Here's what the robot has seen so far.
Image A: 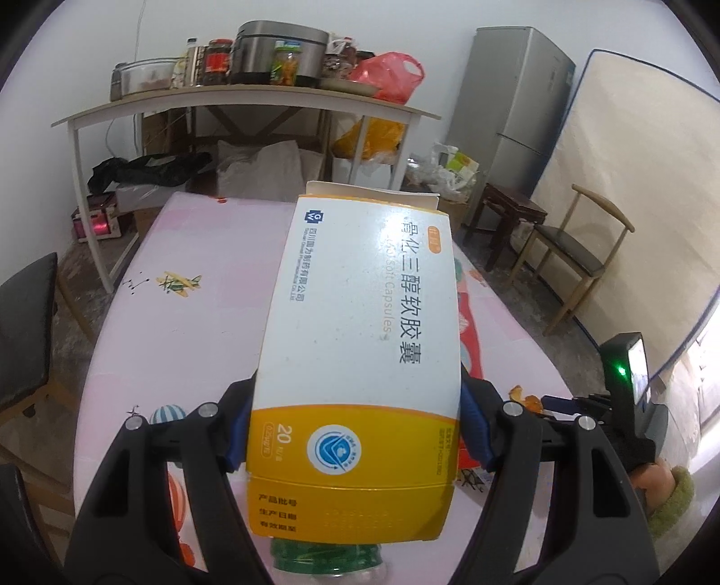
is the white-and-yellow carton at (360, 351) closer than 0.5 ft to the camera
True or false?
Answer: true
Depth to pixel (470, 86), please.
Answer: 5.2 ft
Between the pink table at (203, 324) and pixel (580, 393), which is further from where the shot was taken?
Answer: pixel (580, 393)
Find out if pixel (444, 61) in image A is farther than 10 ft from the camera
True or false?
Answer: false
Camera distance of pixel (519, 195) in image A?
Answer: 4.6 ft
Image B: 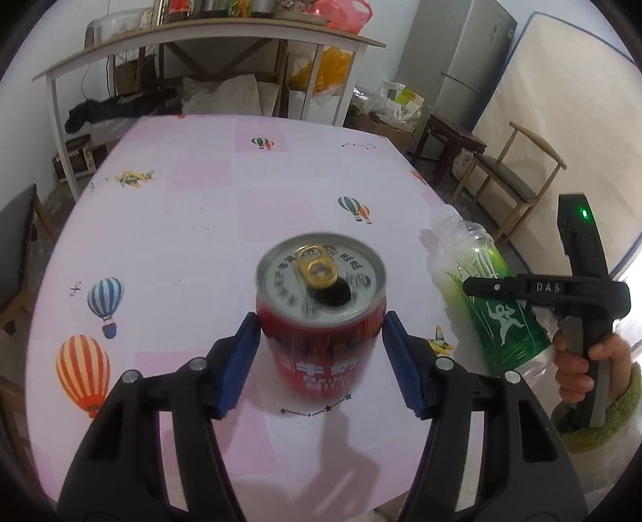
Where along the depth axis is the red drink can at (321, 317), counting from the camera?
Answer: 0.3 ft
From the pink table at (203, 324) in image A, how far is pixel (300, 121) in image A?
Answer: 5.1 ft
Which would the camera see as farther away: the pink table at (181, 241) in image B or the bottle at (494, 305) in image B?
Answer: the pink table
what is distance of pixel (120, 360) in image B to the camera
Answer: 0.4 ft
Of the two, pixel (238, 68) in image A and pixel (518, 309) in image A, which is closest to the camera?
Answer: pixel (238, 68) in image A
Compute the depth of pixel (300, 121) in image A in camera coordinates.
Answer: 4.7 ft
